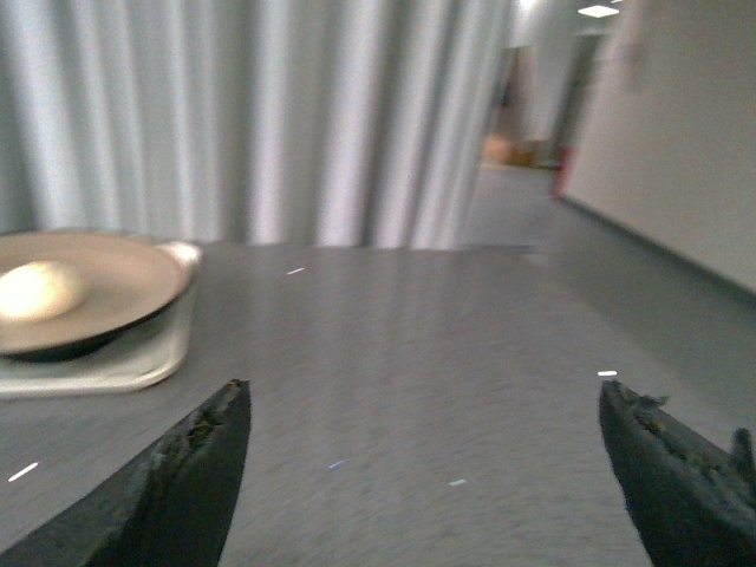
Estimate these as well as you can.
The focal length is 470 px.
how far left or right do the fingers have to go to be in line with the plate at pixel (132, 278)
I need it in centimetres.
left 24.6cm
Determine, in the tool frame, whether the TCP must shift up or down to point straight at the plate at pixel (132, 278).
down
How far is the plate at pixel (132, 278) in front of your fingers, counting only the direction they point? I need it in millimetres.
318mm
